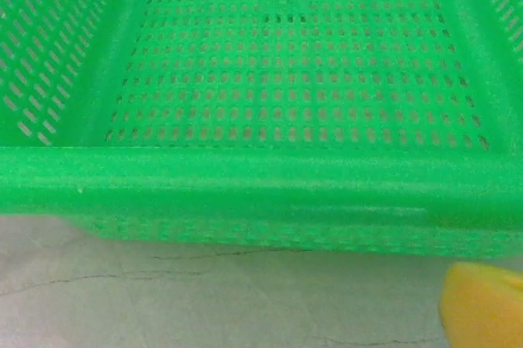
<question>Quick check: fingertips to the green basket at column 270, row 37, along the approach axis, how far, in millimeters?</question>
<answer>180 mm</answer>
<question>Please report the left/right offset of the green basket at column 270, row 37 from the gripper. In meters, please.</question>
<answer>right by 0.037 m</answer>
